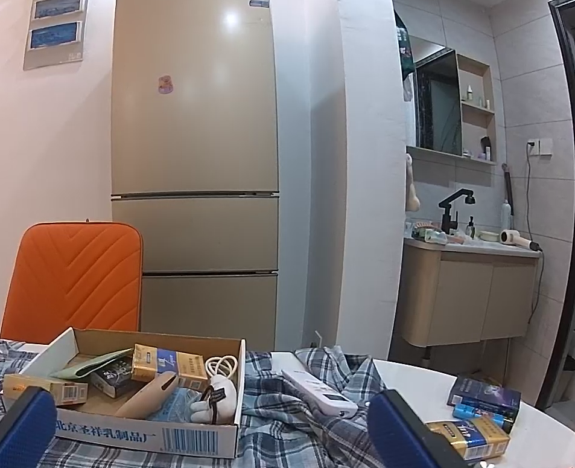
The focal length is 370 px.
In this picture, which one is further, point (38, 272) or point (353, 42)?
point (353, 42)

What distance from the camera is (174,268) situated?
1.115 meters

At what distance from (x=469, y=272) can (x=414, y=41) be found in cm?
120.2

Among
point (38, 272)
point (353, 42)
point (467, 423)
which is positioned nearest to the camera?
point (467, 423)

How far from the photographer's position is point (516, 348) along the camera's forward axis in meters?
1.746

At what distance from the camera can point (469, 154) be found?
6.013 feet

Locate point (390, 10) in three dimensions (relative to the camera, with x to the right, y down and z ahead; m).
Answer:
(0.457, -0.896, 1.262)

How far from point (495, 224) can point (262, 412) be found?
6.656 ft

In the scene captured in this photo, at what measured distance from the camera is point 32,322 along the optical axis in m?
0.655

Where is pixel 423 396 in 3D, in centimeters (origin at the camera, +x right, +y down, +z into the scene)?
(18.4, 19.7, 42.3)

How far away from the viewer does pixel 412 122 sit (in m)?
1.738

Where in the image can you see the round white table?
(536,441)

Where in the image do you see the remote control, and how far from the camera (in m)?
(322, 393), 0.362 m

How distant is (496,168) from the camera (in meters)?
1.917

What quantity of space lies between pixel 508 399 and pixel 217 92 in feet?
3.549

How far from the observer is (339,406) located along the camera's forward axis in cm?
33.0

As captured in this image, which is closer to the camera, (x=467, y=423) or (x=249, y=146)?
(x=467, y=423)

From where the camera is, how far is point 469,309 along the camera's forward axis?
1.444 m

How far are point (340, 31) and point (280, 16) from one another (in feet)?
1.860
